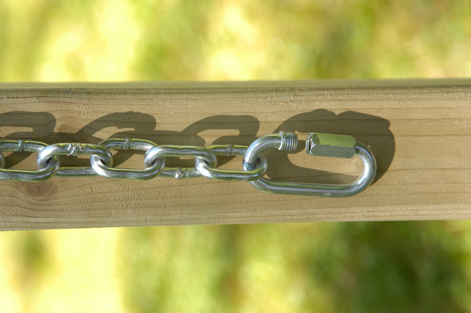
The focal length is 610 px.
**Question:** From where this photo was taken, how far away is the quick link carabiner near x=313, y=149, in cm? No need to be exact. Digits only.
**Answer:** 26

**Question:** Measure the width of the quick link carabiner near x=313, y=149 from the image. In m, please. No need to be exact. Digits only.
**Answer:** 0.03

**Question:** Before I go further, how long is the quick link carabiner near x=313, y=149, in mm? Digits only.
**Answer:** 57

